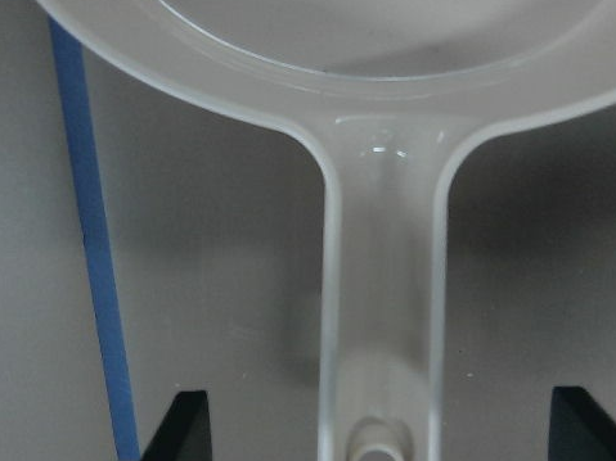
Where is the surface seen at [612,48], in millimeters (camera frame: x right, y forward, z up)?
(90, 175, 54)

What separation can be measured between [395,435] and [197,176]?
0.364 feet

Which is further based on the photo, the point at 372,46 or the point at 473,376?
the point at 473,376

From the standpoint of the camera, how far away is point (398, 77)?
20.2 centimetres

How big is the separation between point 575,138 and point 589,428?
120 millimetres

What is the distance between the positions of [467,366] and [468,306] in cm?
2.5

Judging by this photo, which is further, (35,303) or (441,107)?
(35,303)

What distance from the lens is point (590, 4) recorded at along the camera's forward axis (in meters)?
0.193

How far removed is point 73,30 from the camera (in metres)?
0.165

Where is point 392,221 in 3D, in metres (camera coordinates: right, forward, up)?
(0.025, 0.180, 0.003)

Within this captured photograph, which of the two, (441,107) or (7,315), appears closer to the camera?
(441,107)

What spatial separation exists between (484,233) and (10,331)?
0.601 ft

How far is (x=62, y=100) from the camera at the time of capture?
0.211 m

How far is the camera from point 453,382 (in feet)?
0.761

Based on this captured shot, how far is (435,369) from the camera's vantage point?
189 mm

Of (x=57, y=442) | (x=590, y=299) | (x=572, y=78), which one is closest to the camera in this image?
(x=572, y=78)

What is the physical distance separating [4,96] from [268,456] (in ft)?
0.547

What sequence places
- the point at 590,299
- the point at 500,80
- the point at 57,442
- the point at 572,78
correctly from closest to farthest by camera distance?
1. the point at 572,78
2. the point at 500,80
3. the point at 590,299
4. the point at 57,442

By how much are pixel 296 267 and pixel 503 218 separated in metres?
0.077

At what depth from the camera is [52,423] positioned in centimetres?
24.5

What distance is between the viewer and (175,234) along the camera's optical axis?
222mm

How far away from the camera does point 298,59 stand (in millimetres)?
202

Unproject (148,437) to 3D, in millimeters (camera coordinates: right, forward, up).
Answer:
(-65, 244, -84)
